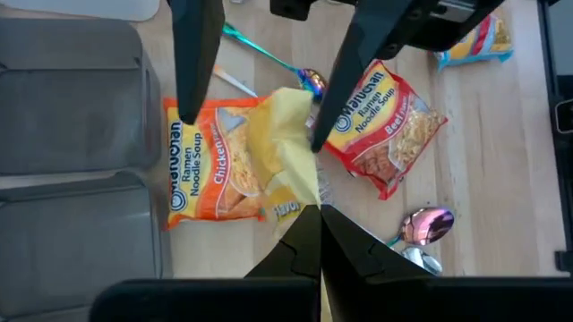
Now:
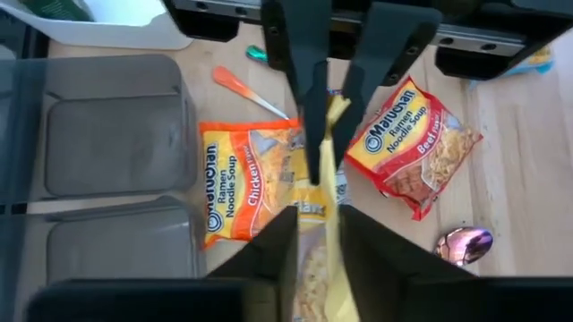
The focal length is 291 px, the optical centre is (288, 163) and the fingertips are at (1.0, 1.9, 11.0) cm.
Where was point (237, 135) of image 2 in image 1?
[203, 112]
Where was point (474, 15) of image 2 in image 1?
out of view
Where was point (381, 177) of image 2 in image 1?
[350, 157]
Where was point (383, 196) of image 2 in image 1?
[351, 176]
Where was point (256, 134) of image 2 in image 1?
[223, 112]
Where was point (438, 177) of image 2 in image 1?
[404, 157]
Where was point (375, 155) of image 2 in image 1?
[344, 134]
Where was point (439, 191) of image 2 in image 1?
[405, 172]
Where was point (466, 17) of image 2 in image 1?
out of view
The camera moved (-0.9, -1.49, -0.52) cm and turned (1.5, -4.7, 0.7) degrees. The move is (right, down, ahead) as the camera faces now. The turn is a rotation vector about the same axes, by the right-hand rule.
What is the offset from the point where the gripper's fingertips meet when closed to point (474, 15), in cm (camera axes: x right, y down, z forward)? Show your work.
Same point in image 1: out of view, so can't triangulate
Depth by eye ≈ 13.2 cm
Right of the camera = (x - centre x) × depth / focal length = (474 - 288) × 13.2 / 291 = 8.4 cm
Down from the camera = (y - centre y) × depth / focal length = (15 - 163) × 13.2 / 291 = -6.7 cm
Offset = (right, down, depth) - fingertips = (8.4, -6.7, 13.2) - (1.0, 1.9, 11.0) = (7.4, -8.6, 2.2) cm
Between the fingers? no
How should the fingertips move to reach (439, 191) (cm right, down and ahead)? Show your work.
Same point in image 1: (405, 172)
Lens distortion: small
With the camera's turn undone = (405, 172) rotated by (-1.5, 4.7, -0.7) degrees = (434, 178)
Disparity in y = 178 - 191 = -13 px
Pixels from centre = 178 - 163 = 15 px
Depth = (focal length × move down - pixels from centre × move ahead) / disparity = (291 × (-1.49) - 15 × (-0.52)) / (-13) = (-433.59 - (-7.8)) / (-13) = -425.79 / (-13) = 32.8 cm
Right of the camera = (x - centre x) × depth / focal length = (439 - 288) × 32.8 / 291 = 17.0 cm
Down from the camera = (y - centre y) × depth / focal length = (191 - 163) × 32.8 / 291 = 3.2 cm
Offset = (right, down, depth) - fingertips = (17.0, 3.2, 32.8) - (1.0, 1.9, 11.0) = (16.0, 1.3, 21.8) cm
Between the fingers? no
